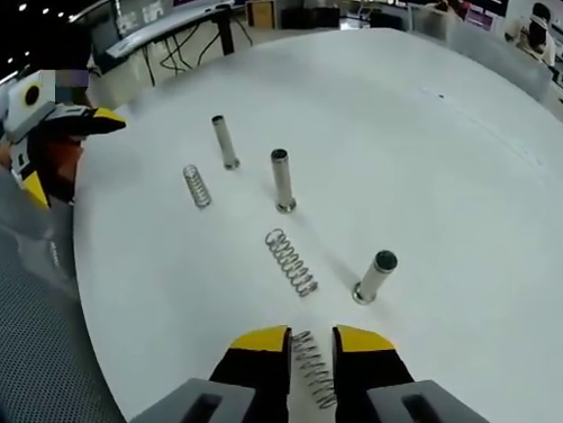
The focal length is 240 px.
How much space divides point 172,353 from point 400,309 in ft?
0.54

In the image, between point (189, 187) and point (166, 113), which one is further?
point (166, 113)

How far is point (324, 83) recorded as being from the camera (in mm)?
343

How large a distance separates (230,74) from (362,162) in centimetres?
34.6

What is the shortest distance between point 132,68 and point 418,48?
3911 millimetres

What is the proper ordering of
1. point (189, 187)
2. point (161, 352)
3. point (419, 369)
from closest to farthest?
1. point (419, 369)
2. point (161, 352)
3. point (189, 187)

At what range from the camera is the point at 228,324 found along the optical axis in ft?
0.48

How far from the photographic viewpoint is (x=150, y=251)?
0.619 ft

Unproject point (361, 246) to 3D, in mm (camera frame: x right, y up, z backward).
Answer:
(60, -26, -171)

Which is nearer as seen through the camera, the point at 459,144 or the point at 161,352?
the point at 161,352

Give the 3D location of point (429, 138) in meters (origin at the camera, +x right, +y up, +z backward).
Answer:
(0.180, 0.093, -0.244)

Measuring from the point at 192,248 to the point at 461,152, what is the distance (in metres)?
0.31

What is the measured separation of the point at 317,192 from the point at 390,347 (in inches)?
5.85

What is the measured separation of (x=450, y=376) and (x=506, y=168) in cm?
27.5

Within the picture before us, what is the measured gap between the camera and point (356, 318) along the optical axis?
0.14m

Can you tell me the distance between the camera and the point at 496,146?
0.765 feet

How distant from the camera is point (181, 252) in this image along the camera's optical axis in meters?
0.18

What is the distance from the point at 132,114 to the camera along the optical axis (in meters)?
0.38

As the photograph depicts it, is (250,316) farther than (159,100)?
No

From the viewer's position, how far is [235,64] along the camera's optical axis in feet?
1.49

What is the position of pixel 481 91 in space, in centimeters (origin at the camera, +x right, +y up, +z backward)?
(46.0, 29.7, -35.9)

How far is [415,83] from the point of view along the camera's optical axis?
1.139 ft

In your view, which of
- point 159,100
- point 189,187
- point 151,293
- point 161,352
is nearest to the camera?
point 161,352
